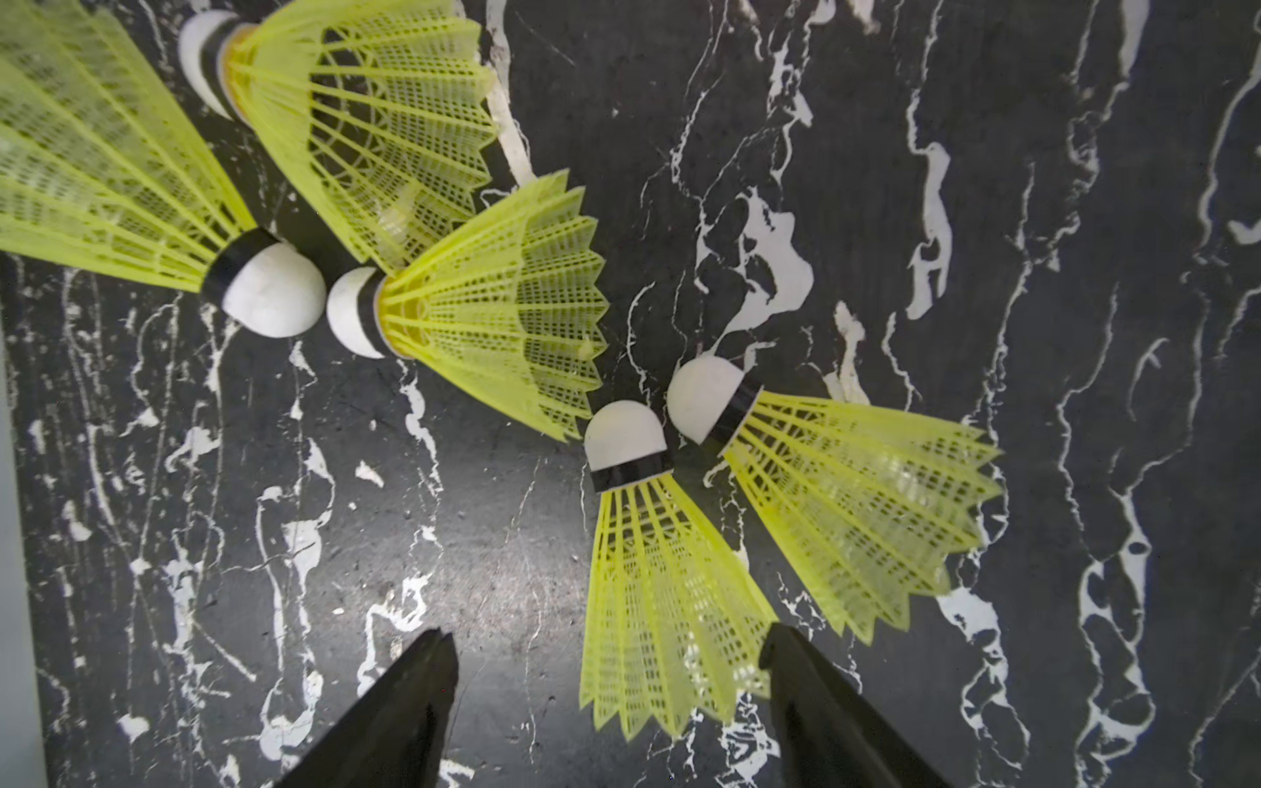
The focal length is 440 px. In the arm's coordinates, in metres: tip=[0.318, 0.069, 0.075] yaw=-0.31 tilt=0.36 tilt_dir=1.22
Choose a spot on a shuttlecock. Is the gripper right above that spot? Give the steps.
Shuttlecock: at (680, 616)
Going straight down, the gripper lands at: (612, 569)
Offset right in the image ≈ 0.018 m
Offset up in the image ≈ -0.005 m
Image right, in the arm's axes = (cos(yaw), sin(yaw)) = (cos(-0.31), sin(-0.31)) = (0.952, -0.305)
Image up, in the arm's axes = (-sin(yaw), cos(yaw)) = (0.305, 0.952)
Move = offset right × image right + offset up × image up = 0.018 × (0.952, -0.305) + (-0.005) × (0.305, 0.952) = (0.016, -0.010) m
Target = tip + move = (0.318, 0.069) + (0.016, -0.010) = (0.334, 0.059) m
Length of the move = √(0.016² + (-0.010)²) = 0.019 m
Lined up (within 0.02 m)? 0.019 < 0.02, so yes
